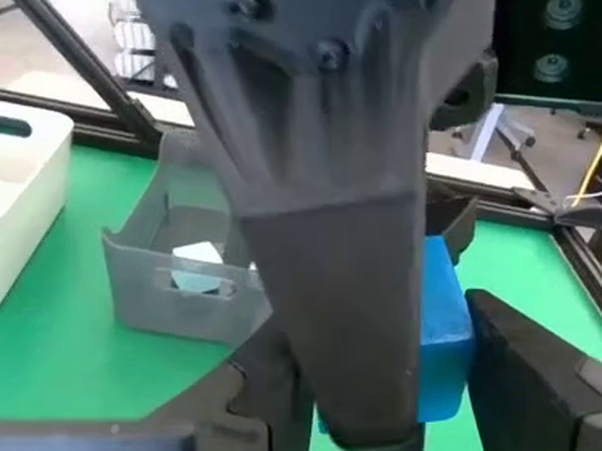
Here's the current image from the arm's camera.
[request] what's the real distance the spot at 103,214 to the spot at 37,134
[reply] 9.0 cm
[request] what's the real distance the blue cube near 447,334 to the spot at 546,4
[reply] 9.0 cm
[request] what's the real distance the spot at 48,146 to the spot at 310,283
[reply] 45.1 cm
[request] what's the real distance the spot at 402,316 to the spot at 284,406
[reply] 2.1 cm
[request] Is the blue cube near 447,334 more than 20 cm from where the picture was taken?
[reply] No
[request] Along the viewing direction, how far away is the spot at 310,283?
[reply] 7.4 cm
